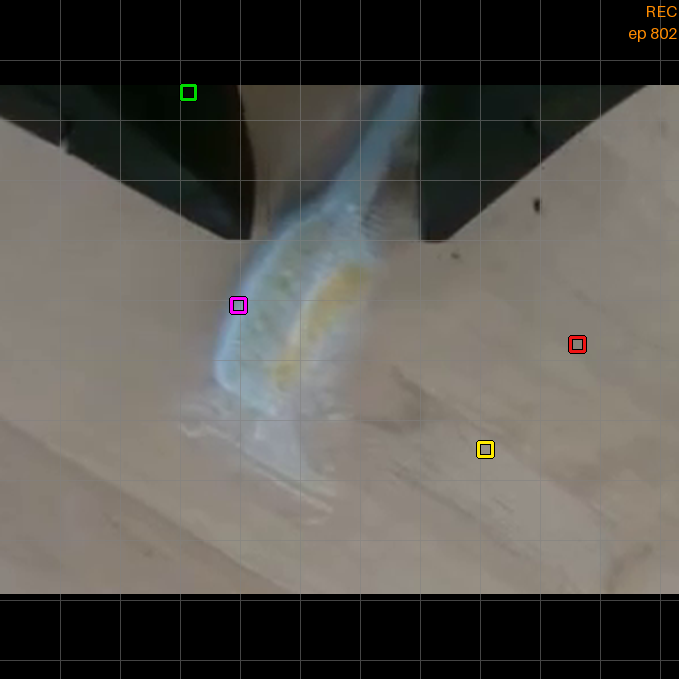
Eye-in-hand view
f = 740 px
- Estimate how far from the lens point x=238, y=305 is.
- roughly 11.2 cm
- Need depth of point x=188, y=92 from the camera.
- roughly 8.3 cm
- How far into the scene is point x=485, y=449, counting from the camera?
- roughly 11.4 cm
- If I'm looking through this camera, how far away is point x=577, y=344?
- roughly 10.7 cm
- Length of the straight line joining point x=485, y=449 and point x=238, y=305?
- roughly 4.4 cm
